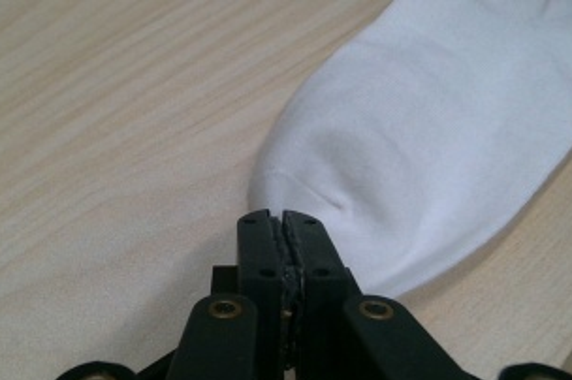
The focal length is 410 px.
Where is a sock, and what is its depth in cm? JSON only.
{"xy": [424, 134], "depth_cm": 11.6}
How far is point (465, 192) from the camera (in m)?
0.113
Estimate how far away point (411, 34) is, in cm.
14.2
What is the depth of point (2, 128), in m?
0.129
